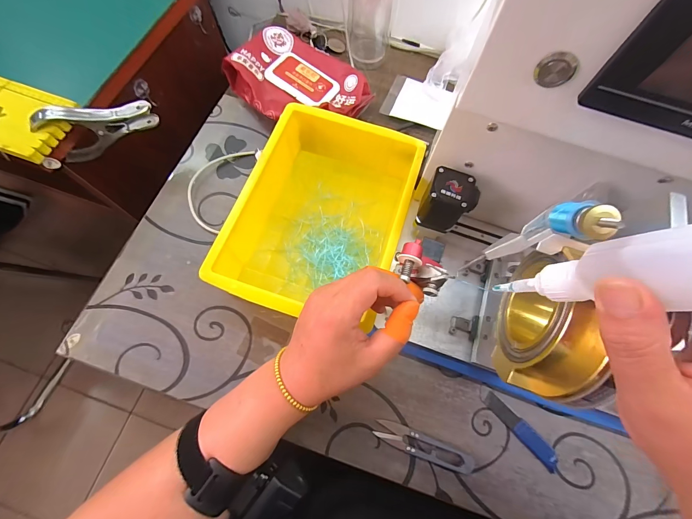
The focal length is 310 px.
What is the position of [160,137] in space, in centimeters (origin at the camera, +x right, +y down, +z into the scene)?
(-29.6, -19.4, 49.4)

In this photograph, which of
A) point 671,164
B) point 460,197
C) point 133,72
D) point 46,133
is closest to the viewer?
point 671,164

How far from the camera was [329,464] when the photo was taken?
0.313 meters

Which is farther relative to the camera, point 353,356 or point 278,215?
point 278,215

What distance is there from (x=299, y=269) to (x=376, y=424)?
0.191 m

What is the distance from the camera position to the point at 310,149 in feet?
1.394

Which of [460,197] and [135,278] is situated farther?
[135,278]

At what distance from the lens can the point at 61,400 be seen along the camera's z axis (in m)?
0.979

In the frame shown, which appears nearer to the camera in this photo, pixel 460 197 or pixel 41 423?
pixel 460 197

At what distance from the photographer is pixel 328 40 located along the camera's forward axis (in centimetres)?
50.3

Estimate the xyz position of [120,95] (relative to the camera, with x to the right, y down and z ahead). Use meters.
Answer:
(-0.292, -0.212, 0.402)

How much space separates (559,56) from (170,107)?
1.739 feet

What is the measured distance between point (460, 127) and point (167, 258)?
0.360 m

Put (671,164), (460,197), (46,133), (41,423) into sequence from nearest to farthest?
(671,164)
(460,197)
(46,133)
(41,423)

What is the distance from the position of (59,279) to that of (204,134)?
1081 mm

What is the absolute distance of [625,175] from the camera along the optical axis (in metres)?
0.268

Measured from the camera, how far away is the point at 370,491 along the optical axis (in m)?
0.305

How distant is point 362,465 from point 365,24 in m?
0.604

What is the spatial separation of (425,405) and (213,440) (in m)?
0.212

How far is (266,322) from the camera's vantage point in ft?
1.183

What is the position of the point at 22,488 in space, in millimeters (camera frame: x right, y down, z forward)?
(-970, 687, 947)

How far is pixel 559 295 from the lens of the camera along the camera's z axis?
165 millimetres

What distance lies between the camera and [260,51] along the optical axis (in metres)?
0.425
